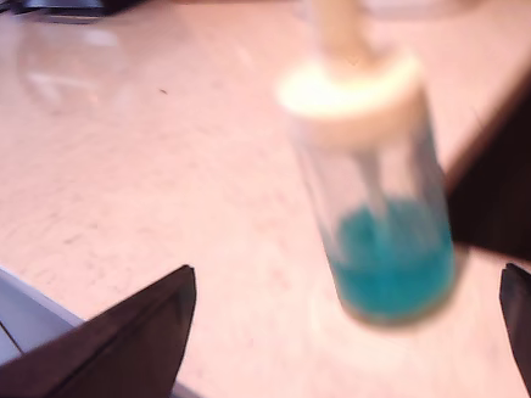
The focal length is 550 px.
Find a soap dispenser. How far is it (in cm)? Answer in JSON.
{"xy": [353, 102], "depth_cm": 19.9}
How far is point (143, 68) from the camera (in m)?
0.661
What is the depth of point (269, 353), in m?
0.263
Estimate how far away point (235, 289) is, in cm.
30.5
